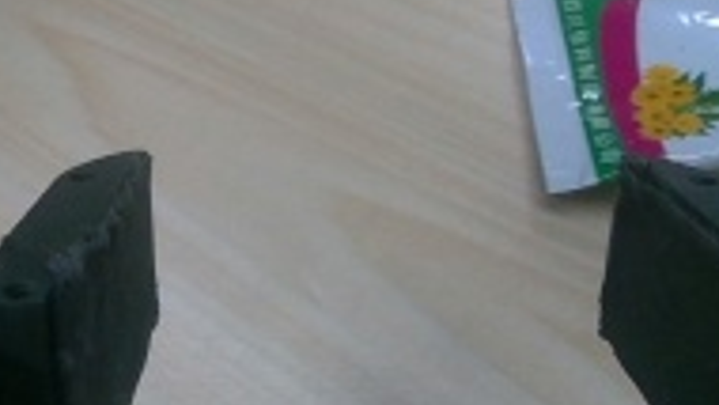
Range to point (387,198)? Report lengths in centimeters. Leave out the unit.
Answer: 16.9
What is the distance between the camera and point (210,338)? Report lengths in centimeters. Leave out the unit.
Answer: 15.1
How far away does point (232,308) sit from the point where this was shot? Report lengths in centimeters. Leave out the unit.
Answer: 15.5
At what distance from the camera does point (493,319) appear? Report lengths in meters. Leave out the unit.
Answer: 0.156
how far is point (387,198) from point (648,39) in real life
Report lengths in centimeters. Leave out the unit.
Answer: 6.8
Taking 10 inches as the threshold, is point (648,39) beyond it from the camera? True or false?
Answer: False.
